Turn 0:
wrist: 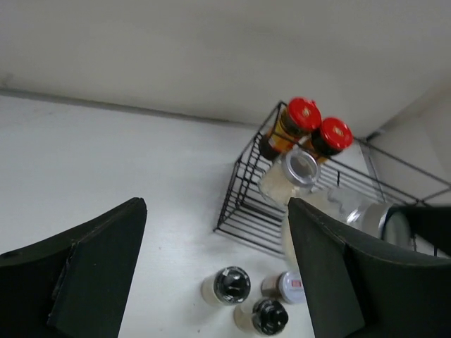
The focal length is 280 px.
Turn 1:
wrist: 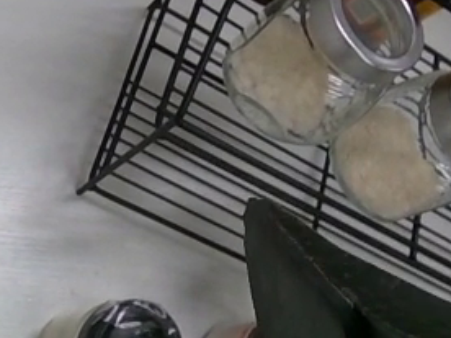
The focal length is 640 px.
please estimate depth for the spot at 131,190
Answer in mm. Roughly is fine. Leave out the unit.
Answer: 524
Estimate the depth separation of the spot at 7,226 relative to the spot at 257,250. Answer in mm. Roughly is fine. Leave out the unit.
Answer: 325
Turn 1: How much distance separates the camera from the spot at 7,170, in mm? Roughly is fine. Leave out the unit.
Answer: 473
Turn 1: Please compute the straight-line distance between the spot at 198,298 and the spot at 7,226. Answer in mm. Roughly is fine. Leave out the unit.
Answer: 168
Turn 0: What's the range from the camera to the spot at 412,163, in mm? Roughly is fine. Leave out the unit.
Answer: 846
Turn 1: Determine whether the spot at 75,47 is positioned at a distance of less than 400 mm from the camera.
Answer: nope
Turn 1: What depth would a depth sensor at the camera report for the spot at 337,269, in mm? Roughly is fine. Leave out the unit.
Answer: 102
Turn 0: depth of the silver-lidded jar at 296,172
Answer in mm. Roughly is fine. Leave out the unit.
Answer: 453
